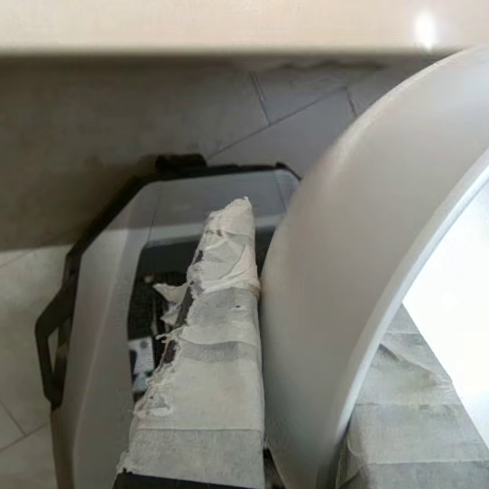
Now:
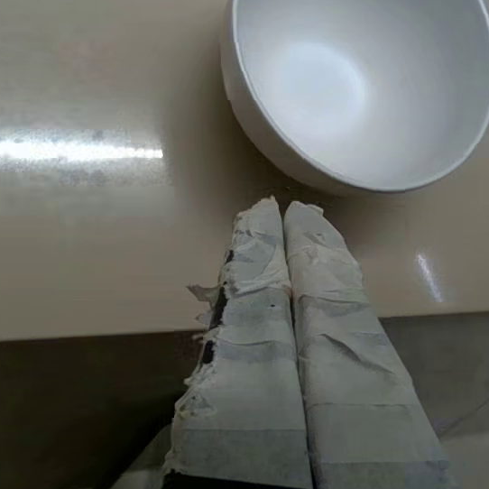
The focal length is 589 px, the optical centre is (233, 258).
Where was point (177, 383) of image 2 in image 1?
[157, 143]
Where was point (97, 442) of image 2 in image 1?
[76, 200]
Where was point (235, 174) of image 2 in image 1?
out of view
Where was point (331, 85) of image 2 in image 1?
out of view
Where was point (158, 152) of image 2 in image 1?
out of view
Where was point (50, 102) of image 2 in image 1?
out of view
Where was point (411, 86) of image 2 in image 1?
out of view
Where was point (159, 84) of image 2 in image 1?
out of view
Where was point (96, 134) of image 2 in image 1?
out of view
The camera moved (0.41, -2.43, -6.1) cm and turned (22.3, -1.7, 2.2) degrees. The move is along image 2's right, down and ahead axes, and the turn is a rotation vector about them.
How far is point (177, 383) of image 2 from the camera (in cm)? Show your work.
In image 1: (157, 143)
Lens distortion: small
Without the rotation = (157, 143) rotated by (-22.3, 1.7, -2.2) degrees = (175, 378)
Parallax in y = 378 - 383 = -5 px, too small to triangulate
Depth ~ 115.0 cm
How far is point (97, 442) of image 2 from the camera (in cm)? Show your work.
In image 1: (76, 200)
Lens distortion: small
Without the rotation = (76, 200) rotated by (-22.3, 1.7, -2.2) degrees = (91, 440)
Parallax in x = 91 - 97 = -6 px, too small to triangulate
Depth ~ 109.7 cm
